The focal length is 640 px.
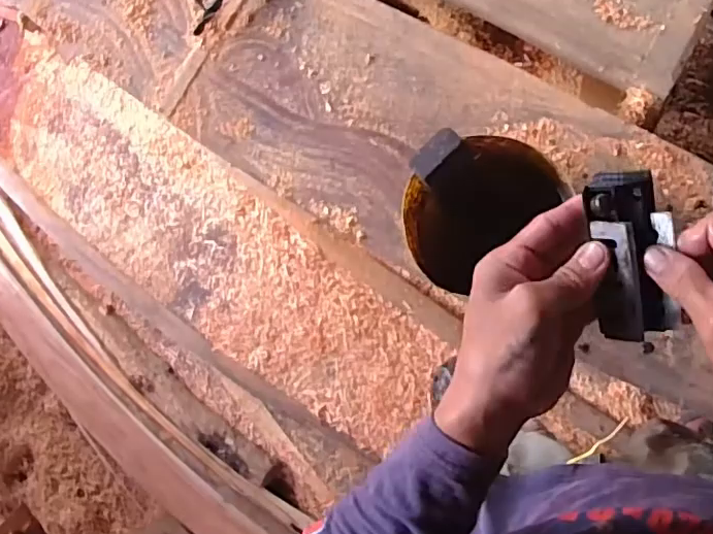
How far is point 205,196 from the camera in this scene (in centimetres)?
169.4

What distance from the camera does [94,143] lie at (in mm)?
1839

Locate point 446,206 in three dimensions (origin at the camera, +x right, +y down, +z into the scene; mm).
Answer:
(98, -66, 682)

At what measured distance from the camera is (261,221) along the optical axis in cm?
161.3

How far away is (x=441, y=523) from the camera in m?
0.386

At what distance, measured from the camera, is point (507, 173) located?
64.1cm

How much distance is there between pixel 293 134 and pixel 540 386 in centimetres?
55.8

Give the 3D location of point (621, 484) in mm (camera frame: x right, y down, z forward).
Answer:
(221, 204, 512)

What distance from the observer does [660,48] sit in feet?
2.179

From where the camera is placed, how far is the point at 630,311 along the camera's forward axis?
364mm

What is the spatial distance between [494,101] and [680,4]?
270mm

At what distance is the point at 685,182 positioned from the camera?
0.681m

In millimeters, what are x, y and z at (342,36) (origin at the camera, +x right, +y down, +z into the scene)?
(-28, -304, 818)

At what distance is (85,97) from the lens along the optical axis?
186.7cm
